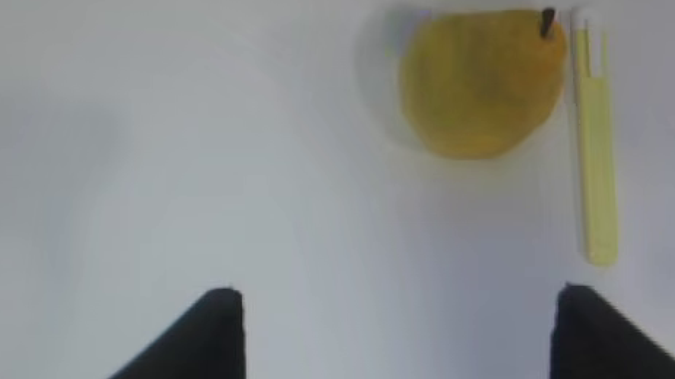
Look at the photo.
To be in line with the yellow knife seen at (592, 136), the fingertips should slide 99mm to the right.
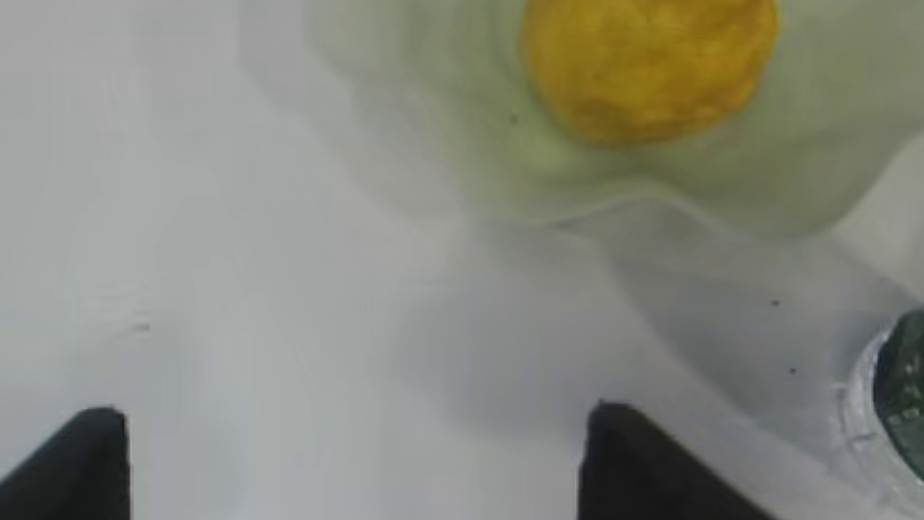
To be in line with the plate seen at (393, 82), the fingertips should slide 13mm to the right.
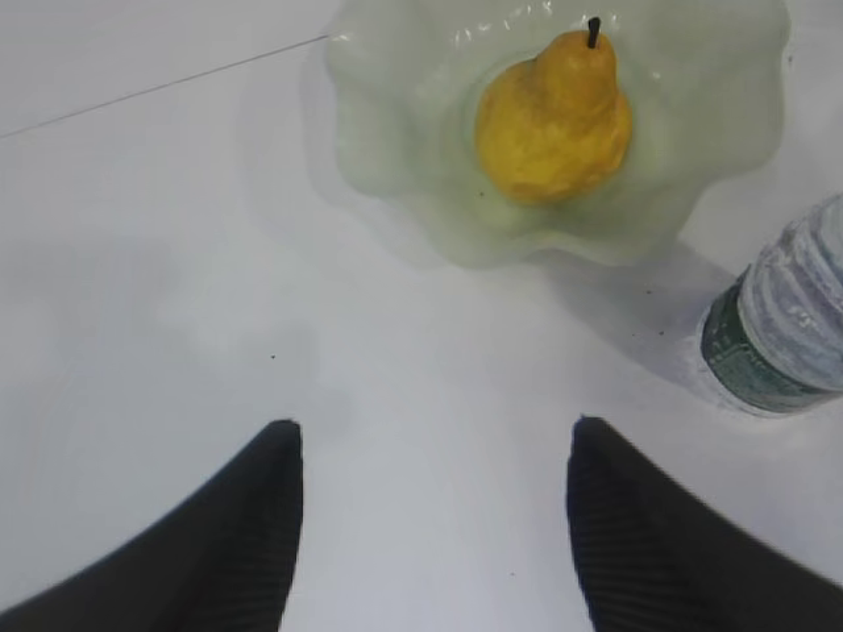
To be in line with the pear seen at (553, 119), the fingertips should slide 54mm to the right.
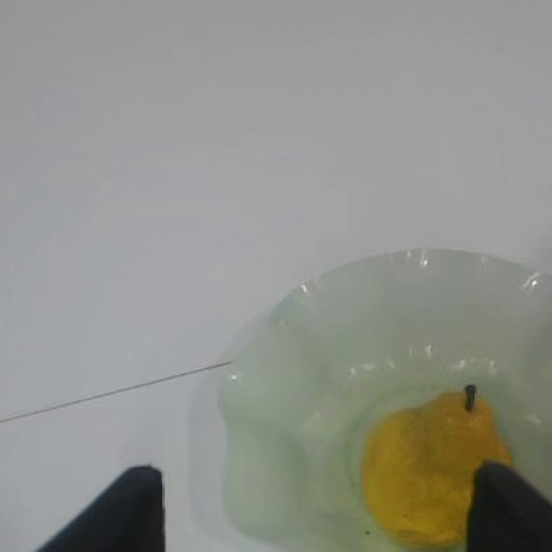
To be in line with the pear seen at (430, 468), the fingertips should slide 55mm to the right.
